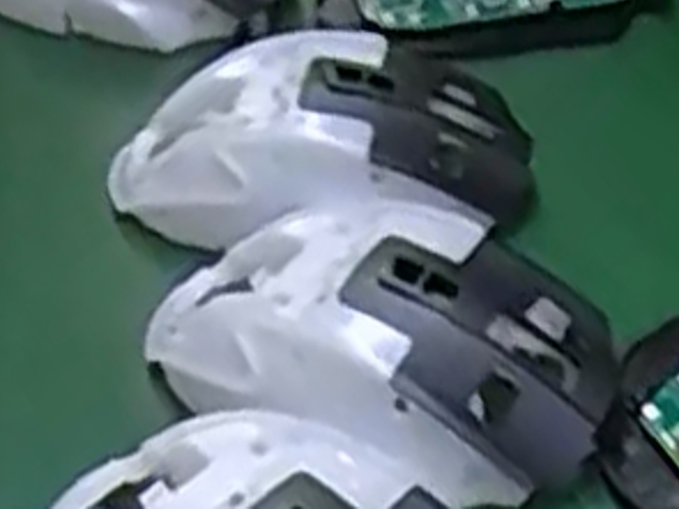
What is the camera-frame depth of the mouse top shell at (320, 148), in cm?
42.7
